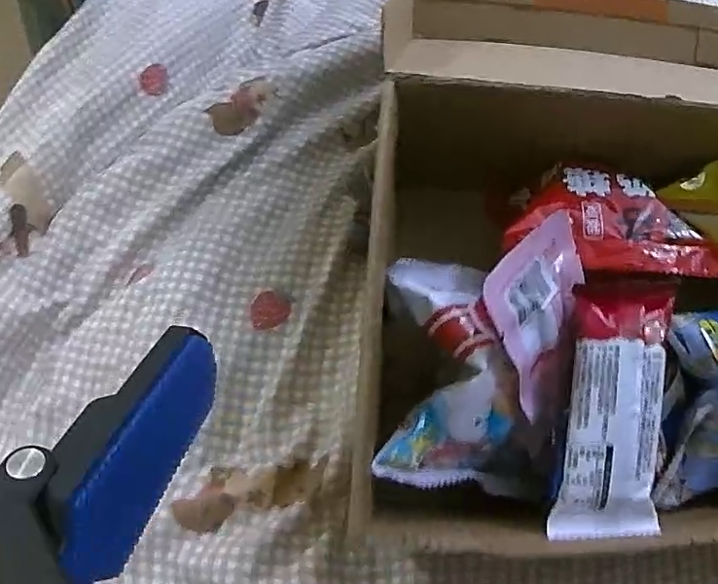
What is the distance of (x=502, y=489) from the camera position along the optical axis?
0.826 feet

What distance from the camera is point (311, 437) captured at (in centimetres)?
29.2

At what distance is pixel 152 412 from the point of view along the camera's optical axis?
9.4 centimetres

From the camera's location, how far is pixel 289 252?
1.152ft

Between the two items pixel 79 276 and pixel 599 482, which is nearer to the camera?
pixel 599 482

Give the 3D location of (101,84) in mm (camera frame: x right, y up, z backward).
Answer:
(-180, 130, -364)

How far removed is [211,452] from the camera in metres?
0.292

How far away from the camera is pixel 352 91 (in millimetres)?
413

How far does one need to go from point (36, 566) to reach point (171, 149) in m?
0.341

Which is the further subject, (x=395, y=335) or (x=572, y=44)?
(x=572, y=44)

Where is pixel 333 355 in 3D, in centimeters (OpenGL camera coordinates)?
(-1.4, -3.4, -31.8)

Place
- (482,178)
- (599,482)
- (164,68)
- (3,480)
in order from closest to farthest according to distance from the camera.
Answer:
1. (3,480)
2. (599,482)
3. (482,178)
4. (164,68)

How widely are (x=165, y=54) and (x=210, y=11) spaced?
0.202 feet

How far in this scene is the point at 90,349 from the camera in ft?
1.048

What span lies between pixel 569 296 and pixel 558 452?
6.4 cm

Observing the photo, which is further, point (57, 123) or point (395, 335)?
point (57, 123)

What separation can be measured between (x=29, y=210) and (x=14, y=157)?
3.7 cm

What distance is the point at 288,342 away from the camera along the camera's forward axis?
32.2 centimetres

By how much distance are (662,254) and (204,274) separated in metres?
0.241

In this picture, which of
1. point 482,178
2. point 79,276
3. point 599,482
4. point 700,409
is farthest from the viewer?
point 79,276

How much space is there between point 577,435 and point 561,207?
0.098 meters

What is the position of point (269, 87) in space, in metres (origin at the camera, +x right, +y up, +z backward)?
(-0.062, 0.134, -0.382)

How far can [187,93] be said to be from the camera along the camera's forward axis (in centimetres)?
40.1
